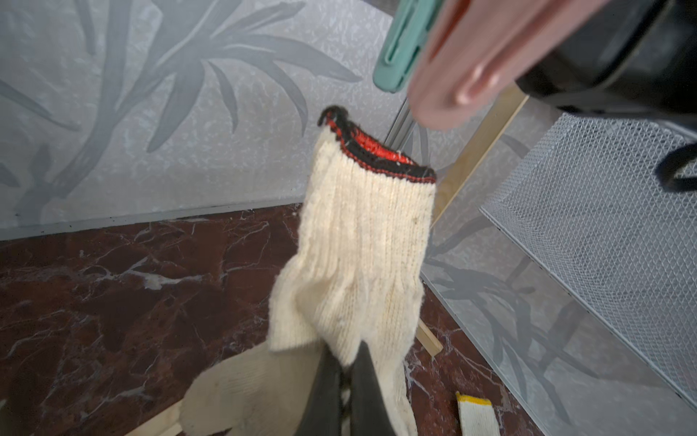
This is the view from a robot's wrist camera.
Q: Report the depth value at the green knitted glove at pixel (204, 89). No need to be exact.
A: I can't find the green knitted glove in this picture.
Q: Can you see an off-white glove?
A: Yes.
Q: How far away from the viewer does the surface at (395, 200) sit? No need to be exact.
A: 91 mm.
